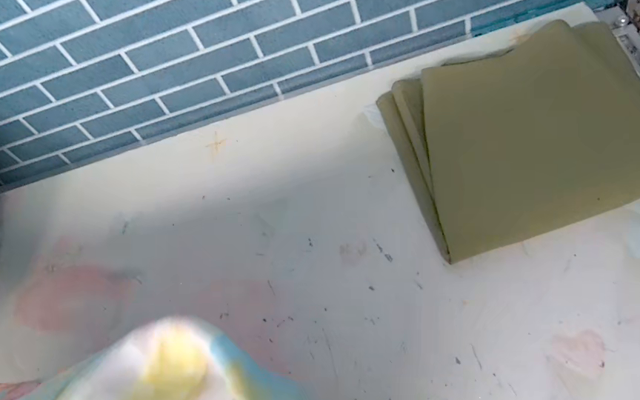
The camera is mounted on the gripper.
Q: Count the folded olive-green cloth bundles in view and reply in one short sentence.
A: There is one folded olive-green cloth bundle.
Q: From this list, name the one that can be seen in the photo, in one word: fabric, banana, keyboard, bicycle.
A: Fabric
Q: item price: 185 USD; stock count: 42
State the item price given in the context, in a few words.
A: 185 USD
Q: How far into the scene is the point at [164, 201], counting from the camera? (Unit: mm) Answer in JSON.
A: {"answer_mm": 617}
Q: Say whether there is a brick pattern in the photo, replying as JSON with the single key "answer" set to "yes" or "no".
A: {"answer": "yes"}
